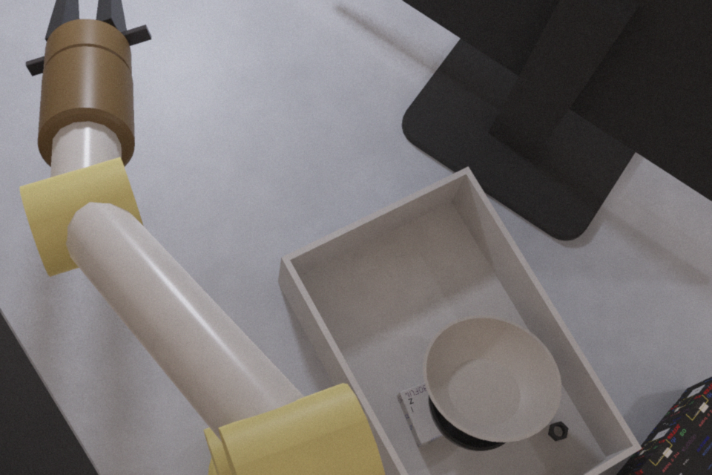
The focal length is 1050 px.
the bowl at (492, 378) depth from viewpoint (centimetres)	94.6
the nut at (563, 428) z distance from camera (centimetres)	98.6
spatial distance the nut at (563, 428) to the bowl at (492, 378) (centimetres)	9.8
